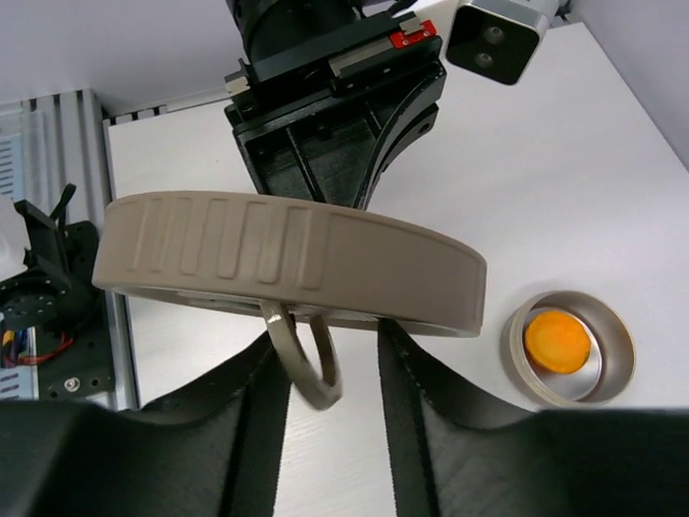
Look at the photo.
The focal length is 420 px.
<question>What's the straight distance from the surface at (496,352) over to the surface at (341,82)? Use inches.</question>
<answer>In the real scene, the surface at (496,352) and the surface at (341,82) are separated by 14 inches, point to point.</answer>
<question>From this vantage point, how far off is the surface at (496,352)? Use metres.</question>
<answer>The camera is separated from the surface at (496,352) by 0.44 metres.</answer>
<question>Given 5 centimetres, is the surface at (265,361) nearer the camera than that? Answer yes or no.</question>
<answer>No</answer>
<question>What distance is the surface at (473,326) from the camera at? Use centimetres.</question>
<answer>The surface at (473,326) sits 11 centimetres from the camera.</answer>
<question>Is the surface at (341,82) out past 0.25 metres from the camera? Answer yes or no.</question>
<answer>No</answer>
